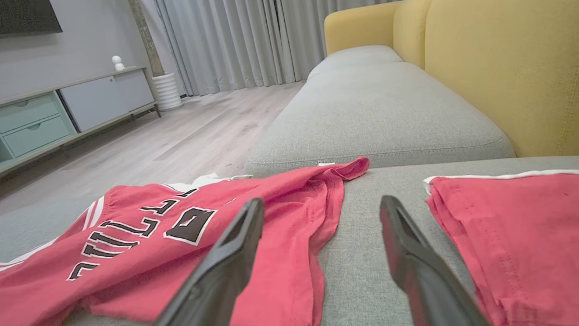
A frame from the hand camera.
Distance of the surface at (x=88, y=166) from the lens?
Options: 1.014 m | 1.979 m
1.979 m
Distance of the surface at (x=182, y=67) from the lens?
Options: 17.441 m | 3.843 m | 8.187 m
3.843 m
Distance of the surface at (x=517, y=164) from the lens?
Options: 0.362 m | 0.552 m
0.362 m
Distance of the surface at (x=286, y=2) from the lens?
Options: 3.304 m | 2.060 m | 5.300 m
3.304 m
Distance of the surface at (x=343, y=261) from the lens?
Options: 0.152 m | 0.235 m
0.235 m
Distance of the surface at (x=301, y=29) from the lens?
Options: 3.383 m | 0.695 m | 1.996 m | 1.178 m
3.383 m
